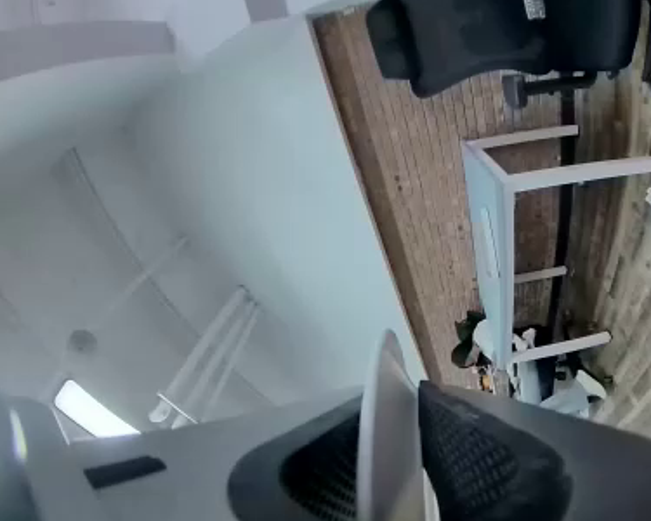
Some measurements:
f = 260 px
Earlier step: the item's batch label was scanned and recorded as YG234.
Range to the spot at pixel (283, 308) (metres)? Return JSON.
Answer: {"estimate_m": 2.55}
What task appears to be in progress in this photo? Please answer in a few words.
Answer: Holding or moving a thin white object
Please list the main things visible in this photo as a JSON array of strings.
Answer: ["gripper fingers", "thin white object", "black office chair", "white table", "brick wall", "ceiling light", "wood-look floor"]
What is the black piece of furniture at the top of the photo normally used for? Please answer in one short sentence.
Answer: It is normally used for sitting on.
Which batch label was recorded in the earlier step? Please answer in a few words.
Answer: YG234
Check: the desk located at (490, 223) nearer than 2 m to camera? Return JSON.
Answer: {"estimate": true}
